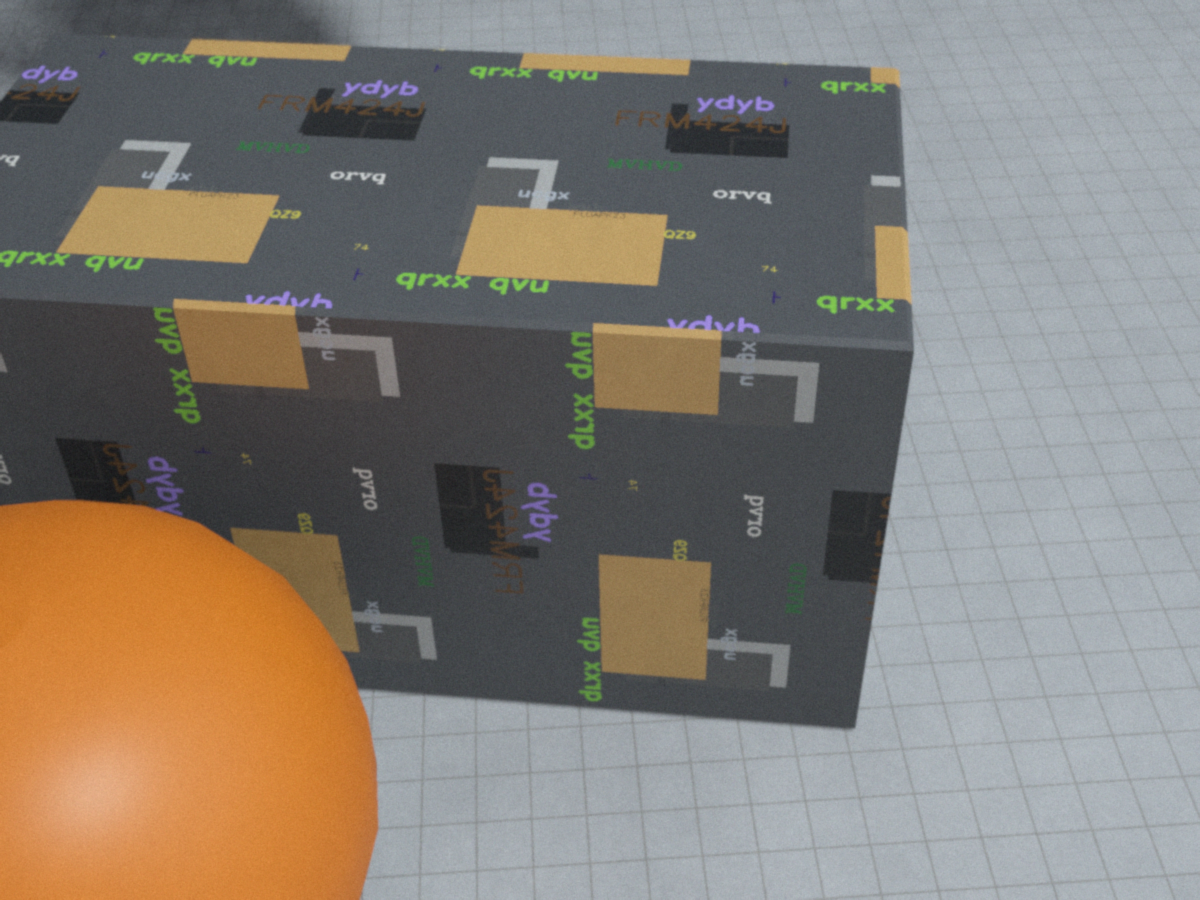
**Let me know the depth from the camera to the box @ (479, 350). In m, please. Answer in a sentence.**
From the viewpoint of this photo, the box @ (479, 350) is 0.192 m away.

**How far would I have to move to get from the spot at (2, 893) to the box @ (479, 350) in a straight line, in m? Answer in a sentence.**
A string stretched from the spot at (2, 893) to the box @ (479, 350) would measure 0.082 m.

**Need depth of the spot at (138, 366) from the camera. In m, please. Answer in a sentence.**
The distance between the lens and the spot at (138, 366) is 0.200 m.

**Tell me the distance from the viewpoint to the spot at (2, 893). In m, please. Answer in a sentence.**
The estimated depth of the spot at (2, 893) from the camera is 0.149 m.

